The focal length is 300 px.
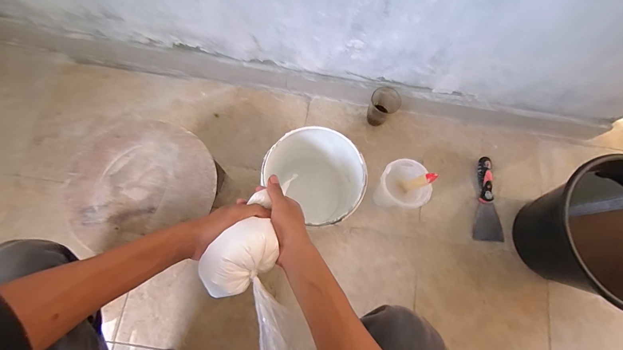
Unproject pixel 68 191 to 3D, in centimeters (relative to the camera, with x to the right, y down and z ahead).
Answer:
(-40.3, 2.8, 50.1)

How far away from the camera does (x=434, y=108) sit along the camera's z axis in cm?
76.0

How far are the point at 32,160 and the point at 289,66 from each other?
0.593 m

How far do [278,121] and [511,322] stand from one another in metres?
0.688

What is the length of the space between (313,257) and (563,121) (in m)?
0.714

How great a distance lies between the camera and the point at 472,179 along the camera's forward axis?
0.715 m

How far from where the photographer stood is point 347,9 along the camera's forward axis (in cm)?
51.2

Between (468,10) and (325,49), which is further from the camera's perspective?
(325,49)

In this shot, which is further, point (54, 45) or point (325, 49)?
point (54, 45)

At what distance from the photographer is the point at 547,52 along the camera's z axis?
0.536m

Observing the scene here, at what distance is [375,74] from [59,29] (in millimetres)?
689

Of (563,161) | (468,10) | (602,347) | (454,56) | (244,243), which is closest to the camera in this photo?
(244,243)

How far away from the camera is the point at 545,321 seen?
0.649 m

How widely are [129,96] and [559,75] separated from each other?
36.13 inches

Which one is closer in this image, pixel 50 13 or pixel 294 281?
pixel 294 281

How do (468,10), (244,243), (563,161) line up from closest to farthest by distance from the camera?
(244,243)
(468,10)
(563,161)

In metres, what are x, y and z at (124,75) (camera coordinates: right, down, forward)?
(-0.441, -0.235, 0.713)

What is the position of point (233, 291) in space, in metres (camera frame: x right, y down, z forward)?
(-0.096, 0.142, 0.370)

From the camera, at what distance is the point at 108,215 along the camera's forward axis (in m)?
0.496

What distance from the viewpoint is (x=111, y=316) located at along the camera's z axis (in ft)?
1.960

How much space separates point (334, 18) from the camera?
0.537 m

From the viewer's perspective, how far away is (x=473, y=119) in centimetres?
74.2

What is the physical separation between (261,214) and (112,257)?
179mm
